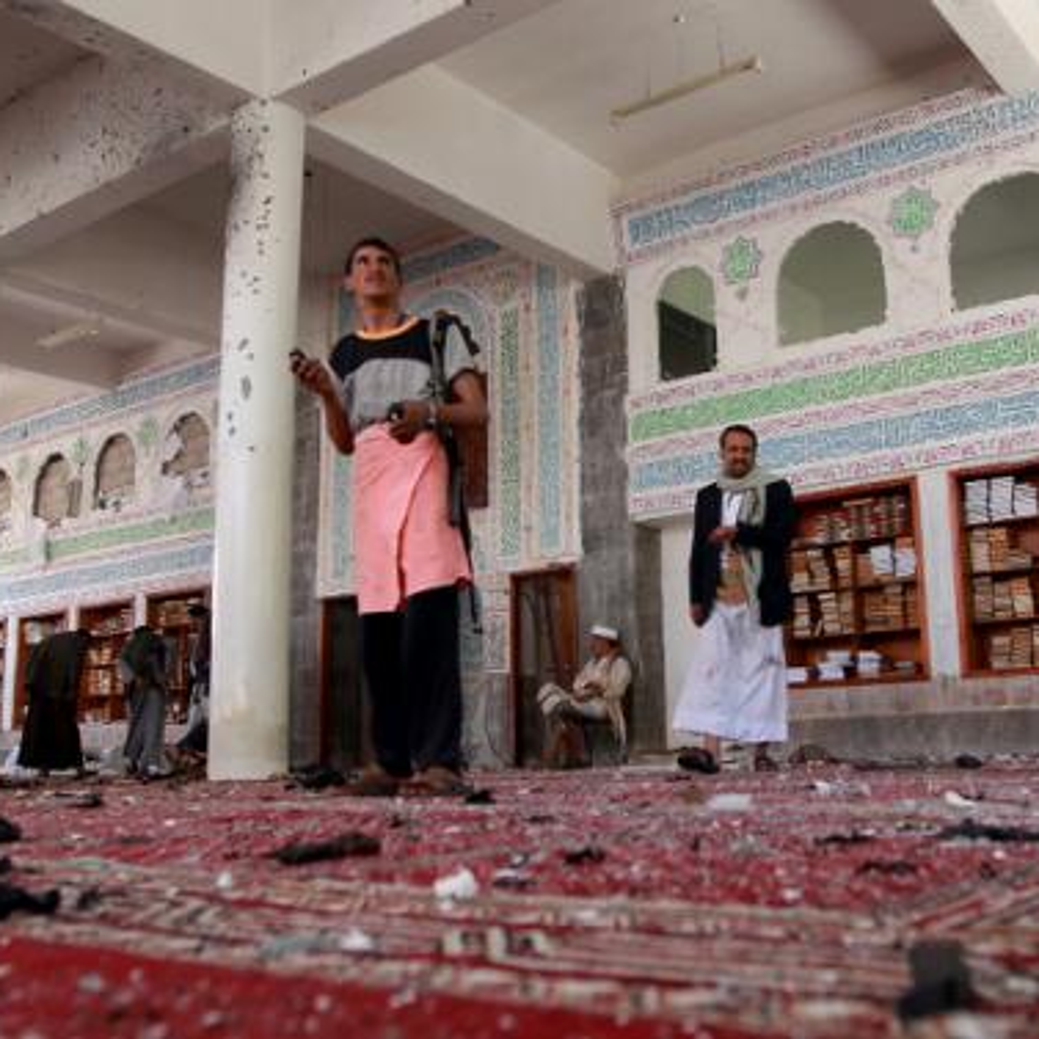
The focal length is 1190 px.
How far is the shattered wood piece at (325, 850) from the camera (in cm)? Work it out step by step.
Endpoints: (270, 856), (381, 840)
Real span ≈ 14.9 cm
Span in pixels = √((381 - 270)² + (856 - 840)²) = 112 px
Distance = focal length · real span / span in pixels = 1190 · 14.9 / 112 = 158.3 cm
